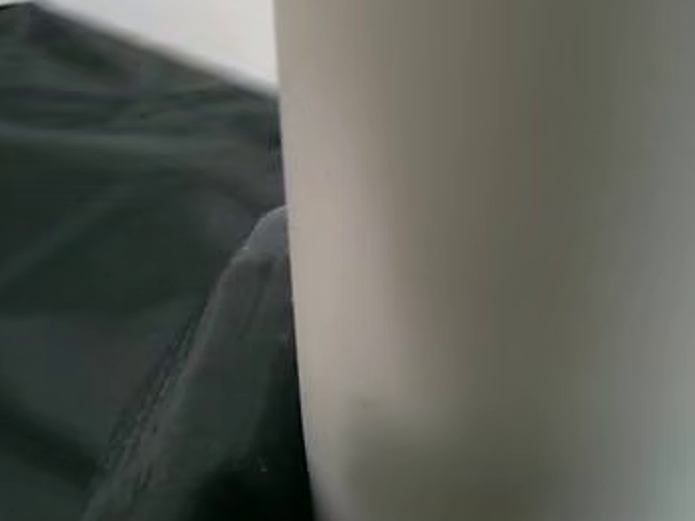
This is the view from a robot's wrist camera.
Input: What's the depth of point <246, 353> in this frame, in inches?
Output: about 2.5in
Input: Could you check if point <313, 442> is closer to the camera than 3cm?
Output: no
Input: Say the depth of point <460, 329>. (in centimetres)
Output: about 6.3cm
